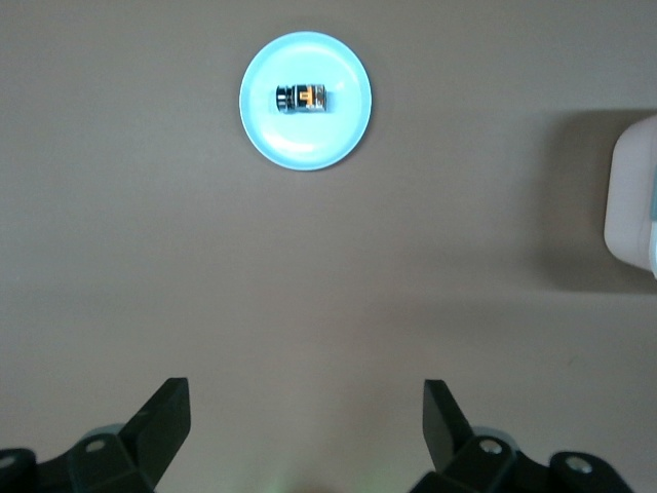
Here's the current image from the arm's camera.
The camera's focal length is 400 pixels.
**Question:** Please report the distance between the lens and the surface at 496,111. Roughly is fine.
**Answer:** About 56cm.

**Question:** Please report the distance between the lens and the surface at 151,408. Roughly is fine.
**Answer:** About 12cm.

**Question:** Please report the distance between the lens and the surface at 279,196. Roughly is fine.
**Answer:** About 59cm.

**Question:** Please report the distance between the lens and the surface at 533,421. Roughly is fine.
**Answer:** About 62cm.

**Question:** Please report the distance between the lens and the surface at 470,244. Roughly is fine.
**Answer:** About 59cm.

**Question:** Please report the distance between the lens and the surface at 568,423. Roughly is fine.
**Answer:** About 62cm.

